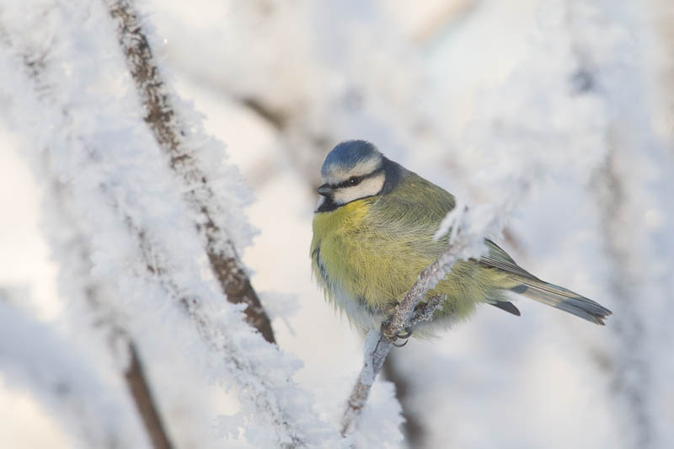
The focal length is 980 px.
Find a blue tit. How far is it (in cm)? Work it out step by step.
Position in the image: (403, 244)
Endpoints: (320, 204), (603, 323)
Span in pixels = √((603 - 320)² + (323 - 204)²) = 307 px
Physical span ≈ 11.9 cm
Depth = focal length × physical span / span in pixels = 980 × 11.9 / 307 = 38.0 cm
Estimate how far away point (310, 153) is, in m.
0.416
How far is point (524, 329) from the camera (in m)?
0.442
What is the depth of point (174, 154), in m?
0.259
